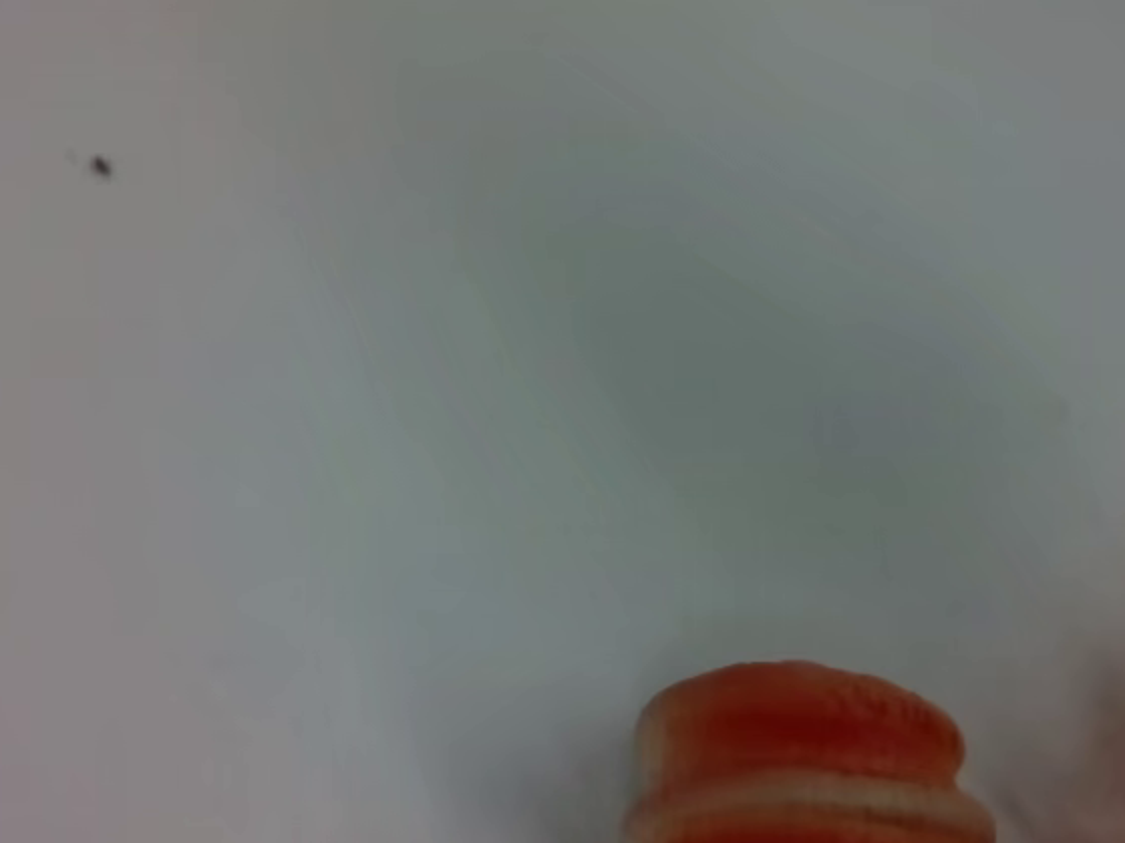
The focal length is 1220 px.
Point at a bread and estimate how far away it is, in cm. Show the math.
Pixel: (808, 817)
Endpoints: (630, 808), (985, 808)
Span in the image = 985 - 630 = 355 px
Real span: about 6.0 cm
Distance from the camera = focal length * real span / span in the image = 1220 * 6.0 / 355 = 20.6 cm
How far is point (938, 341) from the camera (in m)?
0.287
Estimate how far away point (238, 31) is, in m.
0.289
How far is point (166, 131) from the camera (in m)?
0.274
